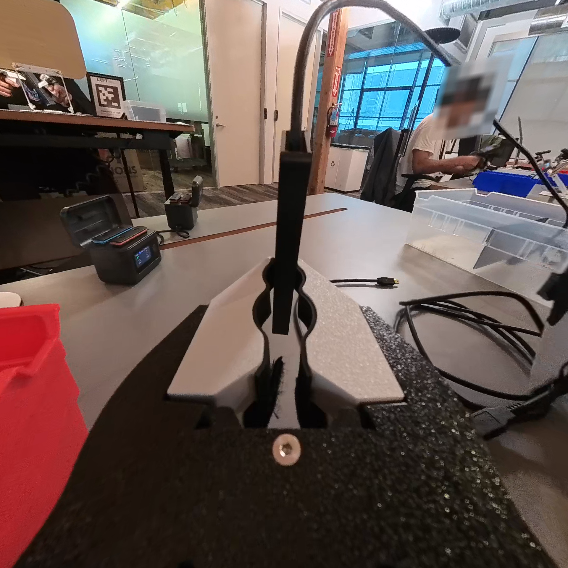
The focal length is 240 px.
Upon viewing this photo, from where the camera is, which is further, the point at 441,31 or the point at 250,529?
the point at 441,31

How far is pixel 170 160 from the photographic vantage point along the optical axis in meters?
3.991

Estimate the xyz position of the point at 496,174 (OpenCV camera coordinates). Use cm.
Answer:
(126.8, -64.9, 141.9)

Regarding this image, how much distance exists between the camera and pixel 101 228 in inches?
11.97

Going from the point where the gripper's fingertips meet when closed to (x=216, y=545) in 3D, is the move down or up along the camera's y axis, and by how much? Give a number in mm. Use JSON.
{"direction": "down", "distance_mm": 57}

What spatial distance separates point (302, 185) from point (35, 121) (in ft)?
5.290

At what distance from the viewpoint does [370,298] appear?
1.039ft

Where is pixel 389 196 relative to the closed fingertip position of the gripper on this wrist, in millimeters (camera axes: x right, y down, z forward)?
(918, -743, 1916)

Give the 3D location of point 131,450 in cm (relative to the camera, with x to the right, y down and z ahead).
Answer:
(-3.4, 3.7, 5.3)

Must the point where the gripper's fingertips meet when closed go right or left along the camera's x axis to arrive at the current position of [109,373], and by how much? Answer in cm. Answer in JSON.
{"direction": "left", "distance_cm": 14.2}

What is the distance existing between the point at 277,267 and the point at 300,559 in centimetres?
9.1

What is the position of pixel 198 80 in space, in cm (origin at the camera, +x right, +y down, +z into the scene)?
(-116.9, -278.3, 326.5)

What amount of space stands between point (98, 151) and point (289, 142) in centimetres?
172.7

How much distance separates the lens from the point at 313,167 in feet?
12.074

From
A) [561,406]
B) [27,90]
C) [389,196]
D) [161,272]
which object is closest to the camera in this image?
[561,406]

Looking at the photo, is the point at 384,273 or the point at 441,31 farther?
the point at 441,31

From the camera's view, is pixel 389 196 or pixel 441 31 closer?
pixel 389 196

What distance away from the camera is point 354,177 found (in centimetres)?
445.6

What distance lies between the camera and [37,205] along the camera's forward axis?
0.361 metres

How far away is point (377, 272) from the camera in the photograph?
1.246 feet

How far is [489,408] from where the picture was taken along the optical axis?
19.2 cm

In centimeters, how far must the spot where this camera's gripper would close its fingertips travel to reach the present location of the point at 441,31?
392.4

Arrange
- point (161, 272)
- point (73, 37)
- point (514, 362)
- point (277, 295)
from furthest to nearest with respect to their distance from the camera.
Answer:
1. point (73, 37)
2. point (161, 272)
3. point (514, 362)
4. point (277, 295)

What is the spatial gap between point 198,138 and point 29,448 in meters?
4.478

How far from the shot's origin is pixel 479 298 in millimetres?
338

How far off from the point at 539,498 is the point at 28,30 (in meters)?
1.783

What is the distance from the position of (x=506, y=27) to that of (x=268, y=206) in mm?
7705
